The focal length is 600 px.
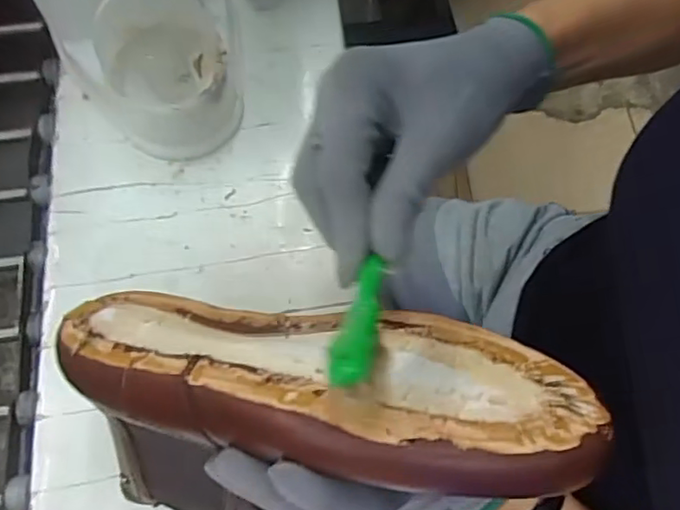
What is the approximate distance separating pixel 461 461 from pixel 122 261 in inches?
12.13

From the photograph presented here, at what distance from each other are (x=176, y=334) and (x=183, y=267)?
0.152 metres

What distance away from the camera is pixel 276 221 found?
17.58 inches

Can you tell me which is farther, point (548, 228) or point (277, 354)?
point (548, 228)

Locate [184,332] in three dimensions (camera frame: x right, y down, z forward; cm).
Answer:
(-7.4, 3.7, 28.9)

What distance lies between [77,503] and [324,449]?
0.783 ft

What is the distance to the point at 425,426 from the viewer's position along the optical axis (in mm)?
213

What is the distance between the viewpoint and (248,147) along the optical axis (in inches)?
18.50

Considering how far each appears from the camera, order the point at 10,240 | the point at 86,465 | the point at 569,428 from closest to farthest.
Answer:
the point at 569,428, the point at 86,465, the point at 10,240

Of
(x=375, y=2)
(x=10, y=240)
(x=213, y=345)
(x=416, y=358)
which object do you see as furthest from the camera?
(x=375, y=2)

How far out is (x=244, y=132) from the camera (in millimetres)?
475

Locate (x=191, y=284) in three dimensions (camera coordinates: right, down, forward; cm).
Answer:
(-10.5, 2.1, 42.7)

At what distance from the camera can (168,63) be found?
476 mm

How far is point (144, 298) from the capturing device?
327 mm

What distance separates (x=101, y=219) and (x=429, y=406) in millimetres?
316

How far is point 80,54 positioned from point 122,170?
0.283 ft

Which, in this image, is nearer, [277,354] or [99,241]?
[277,354]

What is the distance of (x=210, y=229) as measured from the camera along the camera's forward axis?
1.461 ft

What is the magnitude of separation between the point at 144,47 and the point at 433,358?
13.75 inches

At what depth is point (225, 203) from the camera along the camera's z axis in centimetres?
45.4

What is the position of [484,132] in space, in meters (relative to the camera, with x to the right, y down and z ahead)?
(0.063, -0.053, 0.263)

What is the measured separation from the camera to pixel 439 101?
0.252 meters

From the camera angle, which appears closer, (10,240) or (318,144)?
(318,144)
